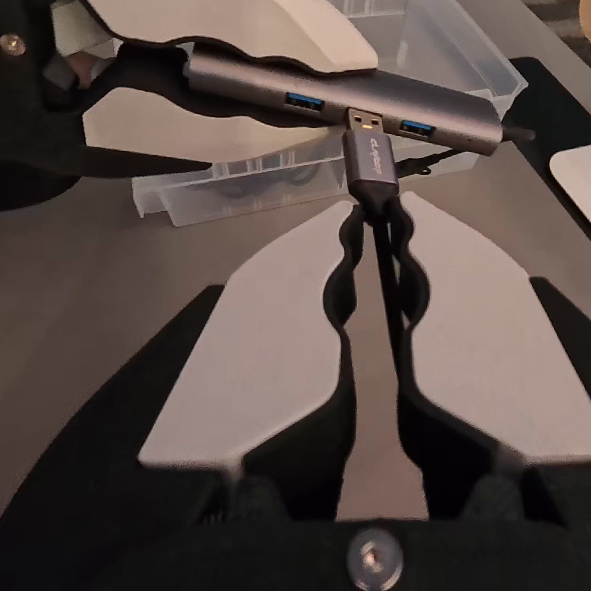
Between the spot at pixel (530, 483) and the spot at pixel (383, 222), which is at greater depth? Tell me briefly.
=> The spot at pixel (383, 222) is farther.
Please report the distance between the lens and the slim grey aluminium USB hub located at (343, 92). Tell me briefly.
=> 15.0 centimeters, roughly.
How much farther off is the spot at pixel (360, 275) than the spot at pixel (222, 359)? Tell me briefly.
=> It's 27.4 centimeters deeper.
